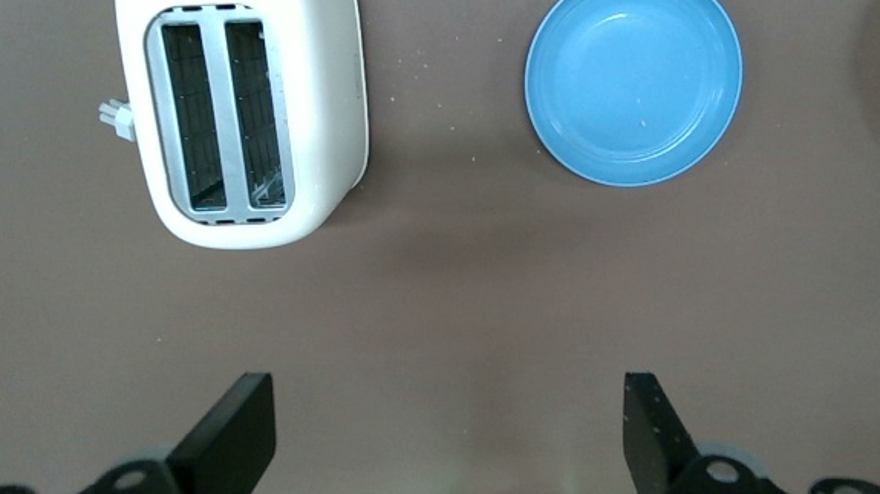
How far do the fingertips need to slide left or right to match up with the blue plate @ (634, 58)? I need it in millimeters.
Right 145 mm
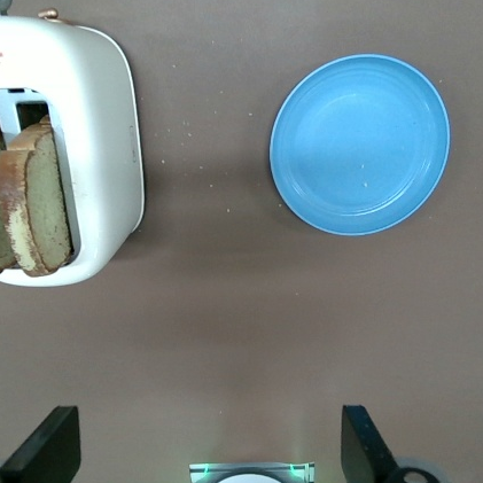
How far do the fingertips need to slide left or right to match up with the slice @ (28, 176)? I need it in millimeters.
Left 137 mm
